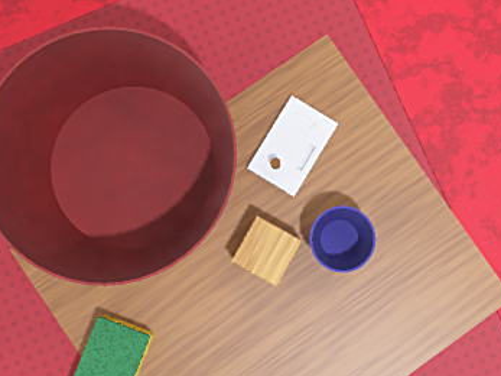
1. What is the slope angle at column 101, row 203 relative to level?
0°.
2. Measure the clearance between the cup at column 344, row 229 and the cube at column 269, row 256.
0.009 m.
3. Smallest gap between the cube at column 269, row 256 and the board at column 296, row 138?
0.038 m.
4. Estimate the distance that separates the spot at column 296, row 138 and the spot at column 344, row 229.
0.112 m.
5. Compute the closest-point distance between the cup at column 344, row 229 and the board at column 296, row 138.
0.042 m.
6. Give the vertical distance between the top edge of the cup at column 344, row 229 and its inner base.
0.059 m.
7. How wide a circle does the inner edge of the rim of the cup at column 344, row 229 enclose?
0.063 m.
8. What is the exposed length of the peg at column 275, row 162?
0.020 m.
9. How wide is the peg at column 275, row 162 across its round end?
0.011 m.
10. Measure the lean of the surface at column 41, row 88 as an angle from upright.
11°.
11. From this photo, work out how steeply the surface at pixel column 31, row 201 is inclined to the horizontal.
77°.
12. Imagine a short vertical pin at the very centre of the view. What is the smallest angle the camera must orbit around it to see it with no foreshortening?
87°.
